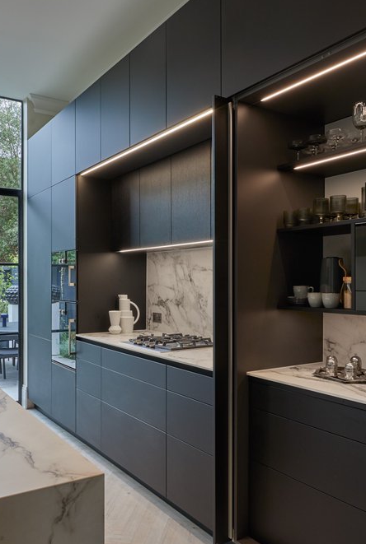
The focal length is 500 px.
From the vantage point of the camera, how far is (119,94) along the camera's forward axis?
11.1 ft

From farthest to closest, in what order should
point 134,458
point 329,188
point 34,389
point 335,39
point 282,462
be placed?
point 34,389, point 134,458, point 329,188, point 282,462, point 335,39

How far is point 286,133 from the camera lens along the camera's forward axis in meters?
2.59

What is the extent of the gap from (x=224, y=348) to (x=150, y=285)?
6.16ft

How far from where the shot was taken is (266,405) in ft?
7.70

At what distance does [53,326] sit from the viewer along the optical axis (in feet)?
14.9

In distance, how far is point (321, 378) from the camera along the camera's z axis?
226cm

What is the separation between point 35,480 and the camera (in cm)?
103

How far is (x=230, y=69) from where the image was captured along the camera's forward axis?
7.80ft

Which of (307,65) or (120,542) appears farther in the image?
(120,542)

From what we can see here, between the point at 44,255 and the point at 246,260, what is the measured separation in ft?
9.20

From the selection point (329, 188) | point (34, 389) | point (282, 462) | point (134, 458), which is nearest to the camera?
point (282, 462)

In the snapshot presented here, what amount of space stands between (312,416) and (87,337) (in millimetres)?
2171

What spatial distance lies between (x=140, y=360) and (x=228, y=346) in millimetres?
851

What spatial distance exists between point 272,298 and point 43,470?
5.41ft

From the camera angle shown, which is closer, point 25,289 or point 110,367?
point 110,367

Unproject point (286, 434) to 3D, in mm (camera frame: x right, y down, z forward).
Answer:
(447, 702, 2233)

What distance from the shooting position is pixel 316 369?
8.13ft

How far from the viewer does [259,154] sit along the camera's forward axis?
2.48 m

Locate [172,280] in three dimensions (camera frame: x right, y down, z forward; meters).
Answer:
(-0.08, 0.06, 3.92)

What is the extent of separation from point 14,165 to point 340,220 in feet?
13.0

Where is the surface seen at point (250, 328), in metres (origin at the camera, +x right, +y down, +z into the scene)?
(0.32, 0.27, 2.44)
